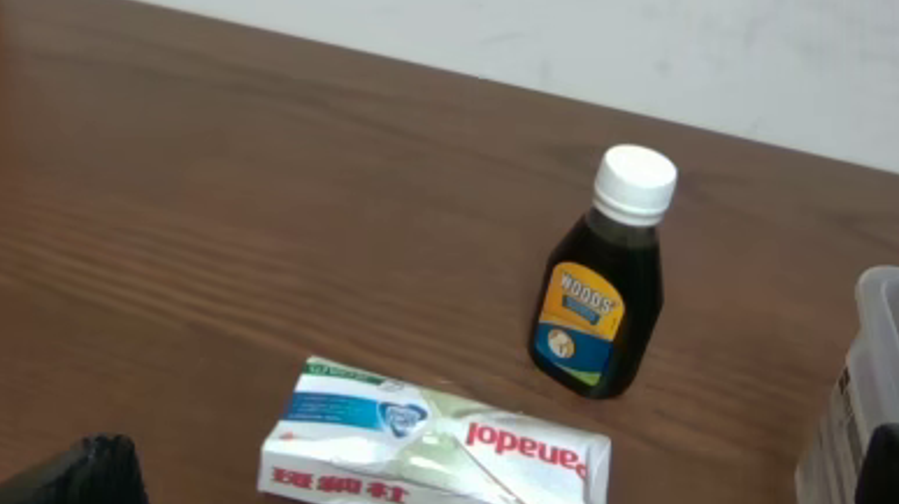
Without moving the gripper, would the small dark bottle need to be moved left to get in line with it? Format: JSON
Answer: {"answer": true}
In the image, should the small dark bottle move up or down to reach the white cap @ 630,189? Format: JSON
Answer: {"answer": "up"}
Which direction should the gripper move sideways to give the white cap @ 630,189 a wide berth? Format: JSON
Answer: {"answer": "left"}
